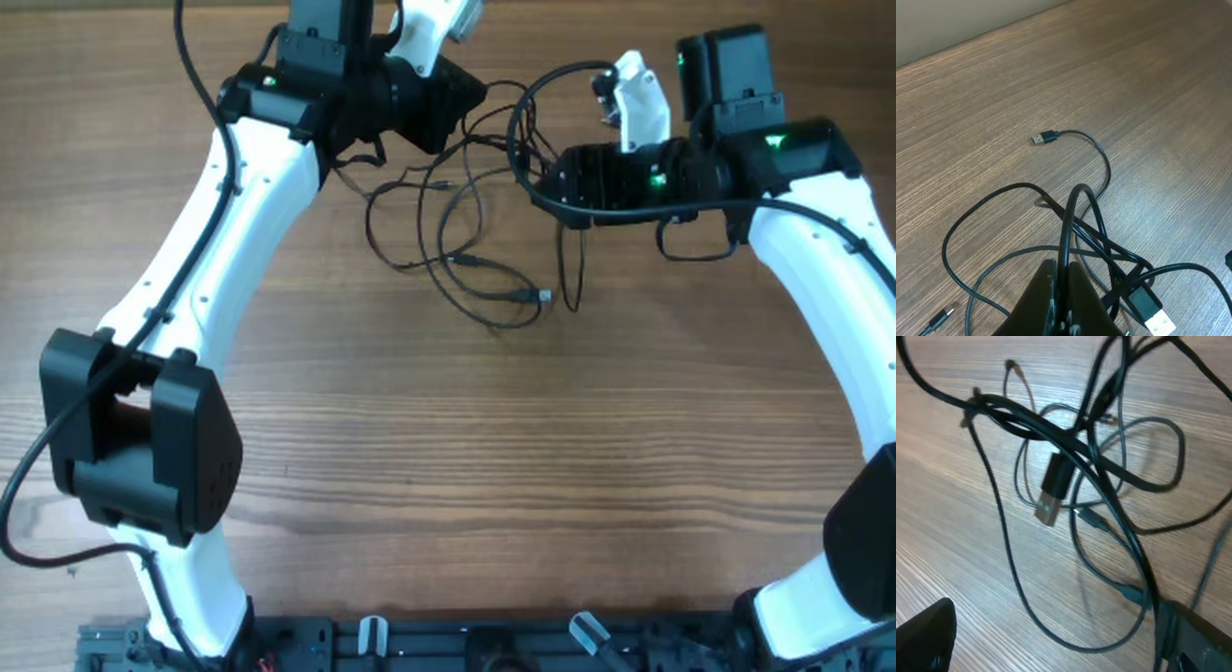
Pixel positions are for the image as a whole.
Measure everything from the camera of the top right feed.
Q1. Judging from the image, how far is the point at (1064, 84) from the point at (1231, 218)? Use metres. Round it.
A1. 0.30

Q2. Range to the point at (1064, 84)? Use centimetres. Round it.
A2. 43

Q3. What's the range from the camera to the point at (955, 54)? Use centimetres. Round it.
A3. 40

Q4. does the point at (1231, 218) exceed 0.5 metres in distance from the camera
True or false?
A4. false

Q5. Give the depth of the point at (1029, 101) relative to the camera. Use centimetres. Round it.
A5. 40

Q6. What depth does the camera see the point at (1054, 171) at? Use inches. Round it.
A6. 14

